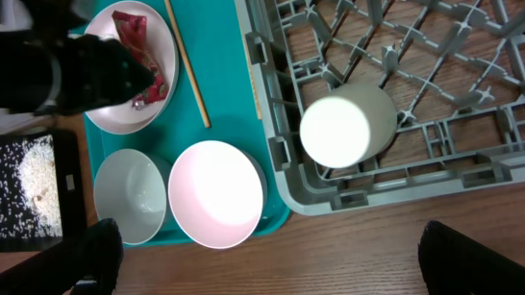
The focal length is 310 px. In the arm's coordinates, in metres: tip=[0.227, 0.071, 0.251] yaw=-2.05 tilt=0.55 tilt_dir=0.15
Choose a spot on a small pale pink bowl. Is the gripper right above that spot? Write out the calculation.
Small pale pink bowl: pixel (217, 178)
Spot straight below the gripper: (339, 168)
Offset right in the image ≈ -0.159 m
Offset up in the image ≈ -0.031 m
Image right, in the arm's axes = (cos(yaw), sin(yaw)) = (cos(-2.05), sin(-2.05)) = (-0.461, -0.887)
Image up, in the arm's axes = (-sin(yaw), cos(yaw)) = (0.887, -0.461)
Move = offset right · image right + offset up · image up = -0.159 · (-0.461, -0.887) + (-0.031) · (0.887, -0.461) = (0.046, 0.155) m
New position = tip + move = (0.227, 0.071) + (0.046, 0.155) = (0.273, 0.226) m
Length of the move = √(0.046² + 0.155²) = 0.162 m
Lined up (within 0.02 m)? 0.162 ≥ 0.02, so no
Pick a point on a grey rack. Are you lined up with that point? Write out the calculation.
Grey rack: pixel (320, 190)
Spot straight below the gripper: (339, 168)
Offset right in the image ≈ -0.023 m
Offset up in the image ≈ -0.027 m
Image right, in the arm's axes = (cos(yaw), sin(yaw)) = (cos(-2.05), sin(-2.05)) = (-0.461, -0.887)
Image up, in the arm's axes = (-sin(yaw), cos(yaw)) = (0.887, -0.461)
Move = offset right · image right + offset up · image up = -0.023 · (-0.461, -0.887) + (-0.027) · (0.887, -0.461) = (-0.013, 0.033) m
New position = tip + move = (0.227, 0.071) + (-0.013, 0.033) = (0.214, 0.104) m
Length of the move = √((-0.013)² + 0.033²) = 0.035 m
Lined up (within 0.02 m)? 0.035 ≥ 0.02, so no
